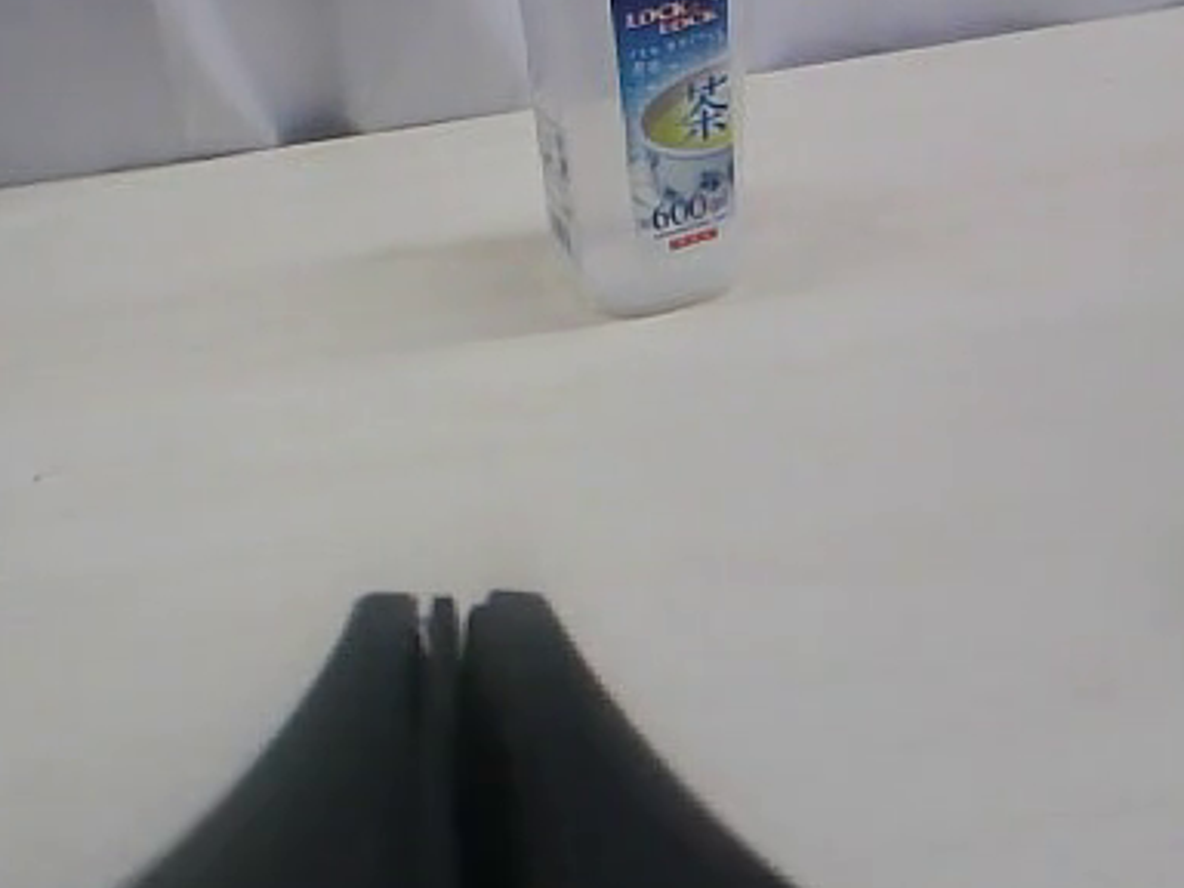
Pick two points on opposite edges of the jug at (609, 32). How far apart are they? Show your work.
Physical size ≈ 6.9 cm
Endpoints: (525, 32), (744, 32)
Size in the image = 744 - 525 = 219 px
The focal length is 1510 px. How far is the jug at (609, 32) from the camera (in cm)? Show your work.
Depth = focal length * physical size / size in the image = 1510 * 6.9 / 219 = 47.6 cm
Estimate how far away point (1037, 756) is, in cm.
34.3
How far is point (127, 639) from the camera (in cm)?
41.4
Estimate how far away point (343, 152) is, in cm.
66.5
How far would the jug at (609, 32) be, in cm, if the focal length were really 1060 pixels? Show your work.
Depth = focal length * physical size / size in the image = 1060 * 6.9 / 219 = 33.4 cm
